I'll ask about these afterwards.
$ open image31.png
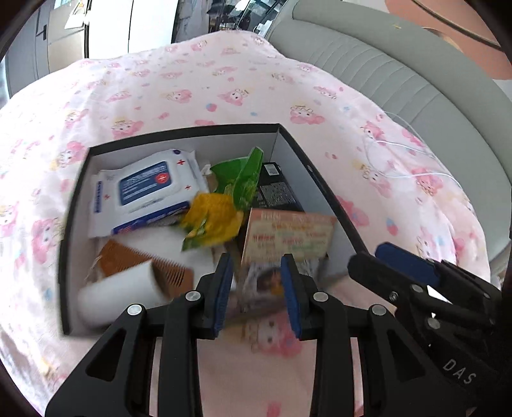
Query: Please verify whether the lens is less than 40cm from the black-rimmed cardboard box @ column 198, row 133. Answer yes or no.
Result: yes
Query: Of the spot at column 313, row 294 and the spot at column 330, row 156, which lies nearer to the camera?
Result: the spot at column 313, row 294
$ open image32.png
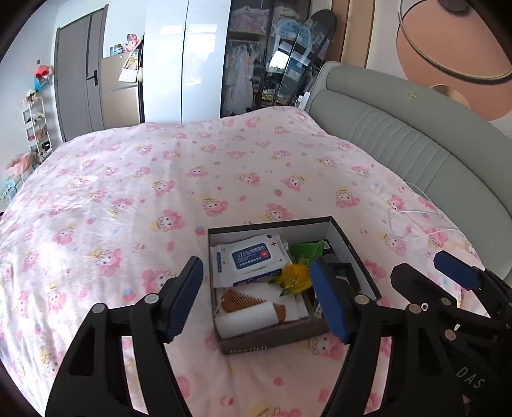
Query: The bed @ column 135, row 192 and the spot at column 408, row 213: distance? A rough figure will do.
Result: 92cm
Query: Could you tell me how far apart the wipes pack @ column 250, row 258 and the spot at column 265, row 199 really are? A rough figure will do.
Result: 28cm
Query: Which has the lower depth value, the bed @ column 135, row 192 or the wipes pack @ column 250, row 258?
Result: the wipes pack
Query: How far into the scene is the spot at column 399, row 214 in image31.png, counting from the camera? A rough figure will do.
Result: 29cm
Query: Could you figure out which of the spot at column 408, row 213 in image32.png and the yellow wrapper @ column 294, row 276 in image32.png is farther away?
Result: the spot at column 408, row 213 in image32.png
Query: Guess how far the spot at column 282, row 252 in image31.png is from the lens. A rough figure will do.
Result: 19cm
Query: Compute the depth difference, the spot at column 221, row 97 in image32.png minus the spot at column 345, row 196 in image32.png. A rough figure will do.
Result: 110cm
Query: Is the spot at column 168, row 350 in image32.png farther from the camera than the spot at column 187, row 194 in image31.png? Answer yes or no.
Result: yes
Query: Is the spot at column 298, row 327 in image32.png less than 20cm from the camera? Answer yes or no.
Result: no
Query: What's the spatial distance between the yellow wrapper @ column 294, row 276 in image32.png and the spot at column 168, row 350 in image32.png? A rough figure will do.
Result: 28cm
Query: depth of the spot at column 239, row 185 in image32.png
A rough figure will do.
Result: 68cm
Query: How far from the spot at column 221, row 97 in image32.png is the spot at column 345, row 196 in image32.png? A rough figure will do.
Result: 164cm
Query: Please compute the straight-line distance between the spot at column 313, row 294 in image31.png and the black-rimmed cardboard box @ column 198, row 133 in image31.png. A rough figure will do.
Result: 24cm
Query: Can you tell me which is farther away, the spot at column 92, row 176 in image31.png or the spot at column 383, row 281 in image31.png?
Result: the spot at column 92, row 176 in image31.png
